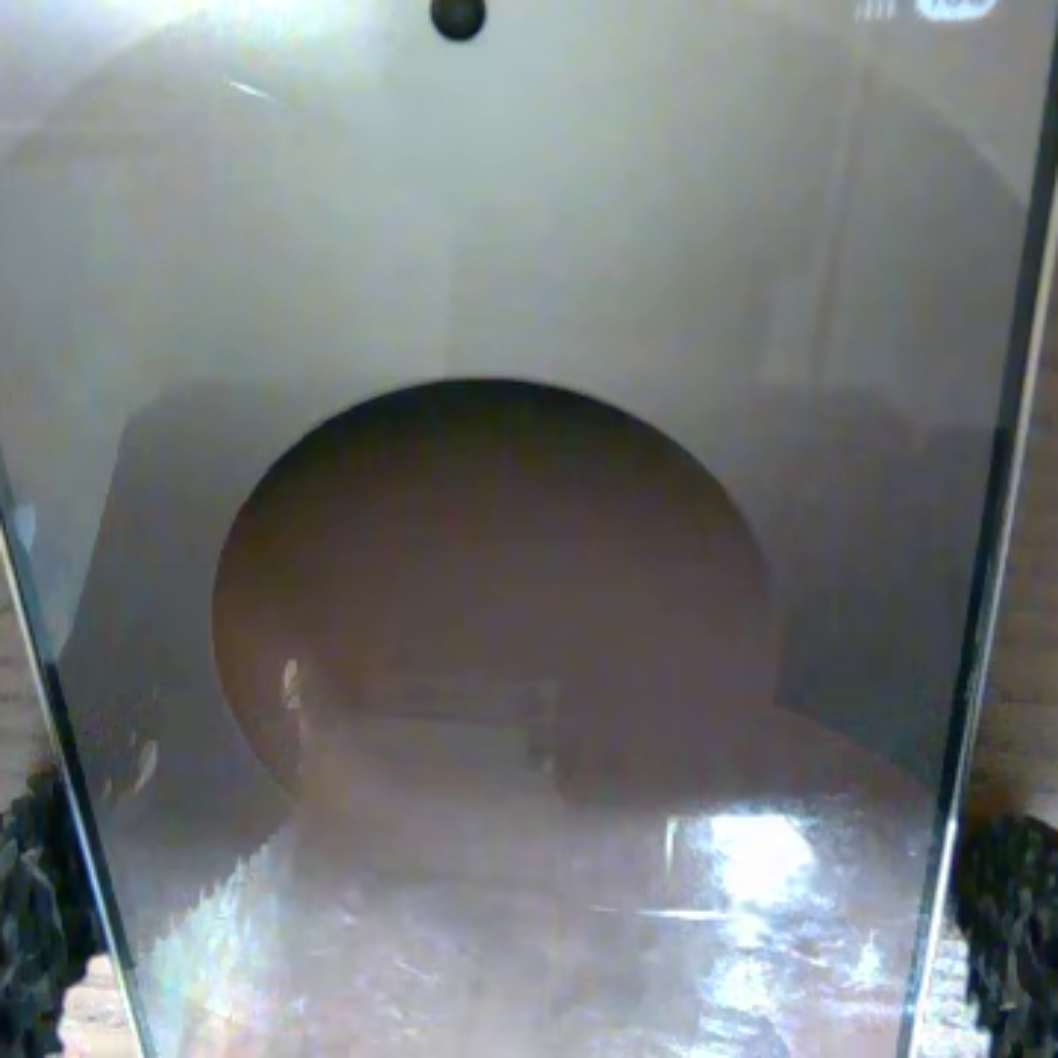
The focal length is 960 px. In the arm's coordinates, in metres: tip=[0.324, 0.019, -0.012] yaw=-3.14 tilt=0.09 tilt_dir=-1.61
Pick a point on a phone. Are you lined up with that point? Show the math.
Phone: at (489, 307)
Where the gripper would land: (535, 867)
Offset right in the picture ≈ -0.004 m
Offset up in the picture ≈ 0.056 m
Picture right, in the arm's axes = (cos(yaw), sin(yaw)) = (cos(-3.14), sin(-3.14)) = (-1.000, -0.002)
Picture up, in the arm's axes = (-sin(yaw), cos(yaw)) = (0.002, -1.000)
Move = offset right × picture right + offset up × picture up = -0.004 × (-1.000, -0.002) + 0.056 × (0.002, -1.000) = (0.004, -0.056) m
New position = tip + move = (0.324, 0.019) + (0.004, -0.056) = (0.328, -0.037) m
Distance to move = √(0.004² + (-0.056)²) = 0.056 m
Lined up (within 0.02 m)? 0.056 ≥ 0.02, so no
